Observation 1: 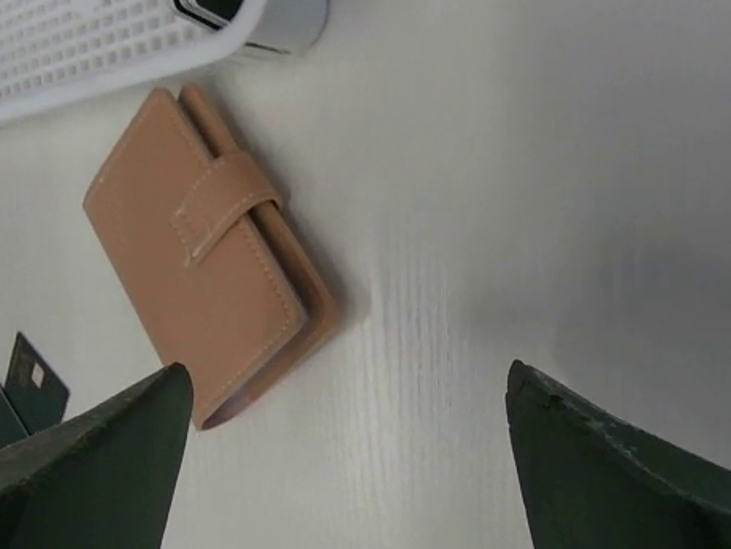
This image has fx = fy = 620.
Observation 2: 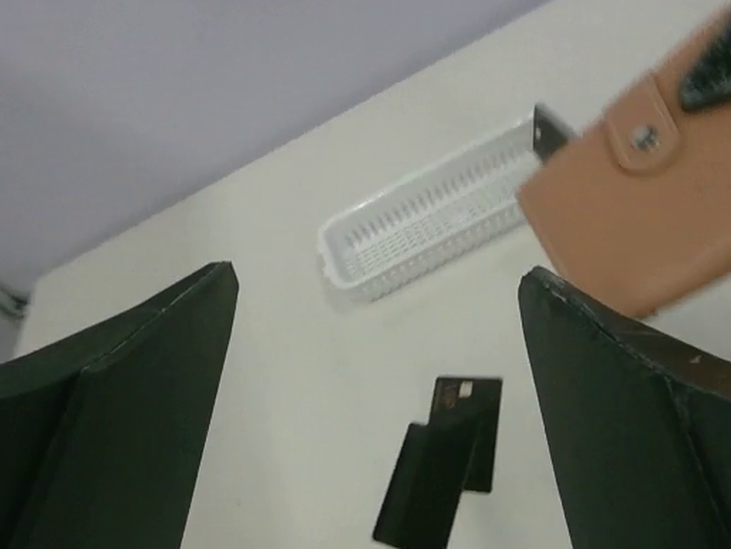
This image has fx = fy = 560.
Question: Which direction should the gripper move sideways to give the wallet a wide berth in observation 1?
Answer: right

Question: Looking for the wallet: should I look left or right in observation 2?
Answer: right

